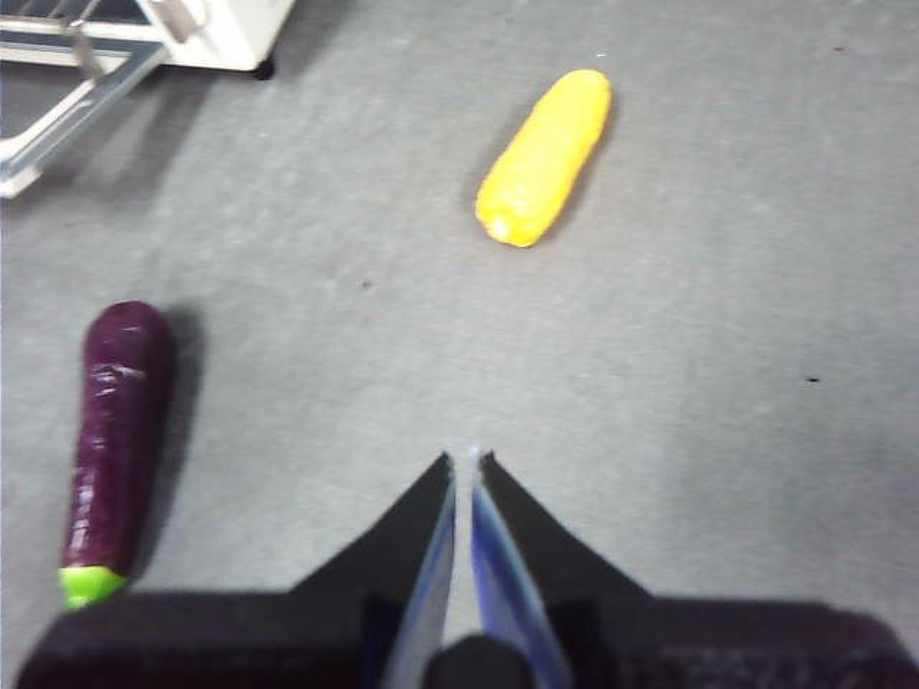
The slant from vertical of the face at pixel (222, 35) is 3°.
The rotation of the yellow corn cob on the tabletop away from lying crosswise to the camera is 59°.
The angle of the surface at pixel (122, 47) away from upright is 89°.
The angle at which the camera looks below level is 63°.
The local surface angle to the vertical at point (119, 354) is 71°.
